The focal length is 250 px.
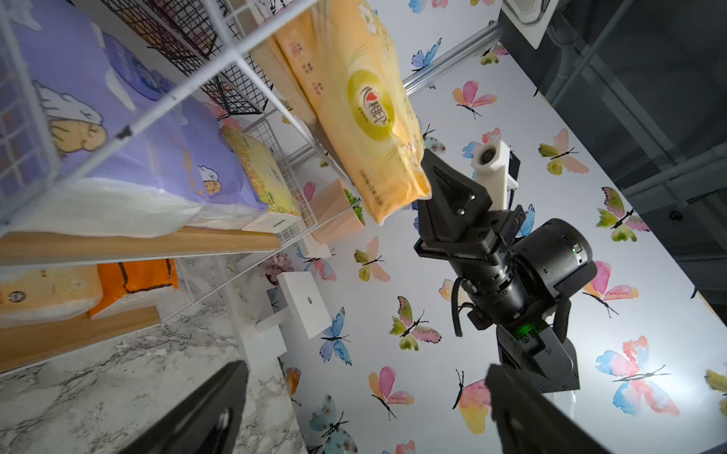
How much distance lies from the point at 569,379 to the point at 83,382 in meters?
0.550

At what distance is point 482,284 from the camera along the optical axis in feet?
0.778

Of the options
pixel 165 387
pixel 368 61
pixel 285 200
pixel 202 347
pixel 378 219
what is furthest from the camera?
pixel 202 347

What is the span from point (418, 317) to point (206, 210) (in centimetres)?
57.7

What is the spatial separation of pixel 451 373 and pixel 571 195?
516 mm

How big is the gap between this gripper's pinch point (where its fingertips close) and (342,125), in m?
0.125

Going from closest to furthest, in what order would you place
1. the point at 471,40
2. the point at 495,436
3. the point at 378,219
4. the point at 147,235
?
1. the point at 378,219
2. the point at 147,235
3. the point at 495,436
4. the point at 471,40

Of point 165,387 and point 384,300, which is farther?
point 384,300

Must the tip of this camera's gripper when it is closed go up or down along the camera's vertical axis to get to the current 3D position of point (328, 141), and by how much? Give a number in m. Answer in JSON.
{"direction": "up", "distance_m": 0.110}

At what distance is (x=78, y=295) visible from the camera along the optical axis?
0.999 ft

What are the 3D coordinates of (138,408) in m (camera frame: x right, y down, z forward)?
(-0.322, 0.233, 0.357)

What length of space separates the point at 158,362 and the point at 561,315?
56.0 centimetres

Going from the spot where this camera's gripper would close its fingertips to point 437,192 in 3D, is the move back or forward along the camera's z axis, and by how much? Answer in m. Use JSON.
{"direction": "forward", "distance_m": 0.115}

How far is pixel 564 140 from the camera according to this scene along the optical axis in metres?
0.667

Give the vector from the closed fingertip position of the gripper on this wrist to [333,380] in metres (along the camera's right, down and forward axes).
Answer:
(-0.091, 0.333, 0.605)

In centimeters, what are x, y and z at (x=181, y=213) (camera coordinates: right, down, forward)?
(-14.2, -1.3, 19.6)

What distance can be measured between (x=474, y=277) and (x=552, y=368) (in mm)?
109

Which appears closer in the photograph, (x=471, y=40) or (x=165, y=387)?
(x=165, y=387)

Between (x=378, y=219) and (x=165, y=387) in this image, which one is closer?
(x=378, y=219)

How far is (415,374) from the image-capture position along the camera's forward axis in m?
0.655

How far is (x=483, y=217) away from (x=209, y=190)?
0.811 ft

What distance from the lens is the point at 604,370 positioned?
555 millimetres

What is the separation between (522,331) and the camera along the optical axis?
0.254m

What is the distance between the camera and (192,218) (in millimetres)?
215

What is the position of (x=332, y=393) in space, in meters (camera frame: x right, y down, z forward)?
(-0.093, 0.413, 0.694)

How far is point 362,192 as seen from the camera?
16.6 cm

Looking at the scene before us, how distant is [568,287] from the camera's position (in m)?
0.247
